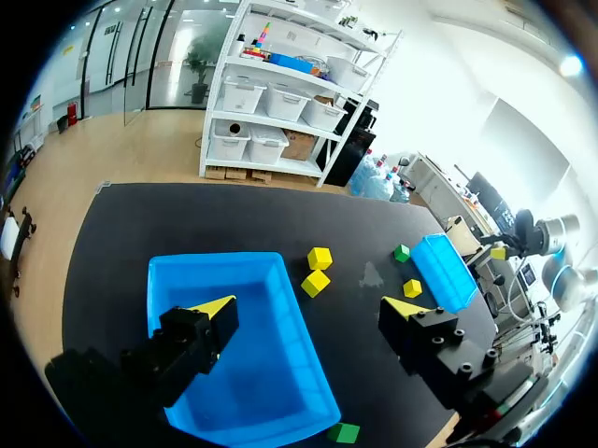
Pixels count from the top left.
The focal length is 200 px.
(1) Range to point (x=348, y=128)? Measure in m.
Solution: 1.476m
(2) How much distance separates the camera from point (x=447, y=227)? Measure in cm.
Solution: 169.6cm
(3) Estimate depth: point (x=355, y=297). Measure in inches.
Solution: 13.4in
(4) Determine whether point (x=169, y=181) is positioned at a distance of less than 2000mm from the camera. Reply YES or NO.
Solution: YES
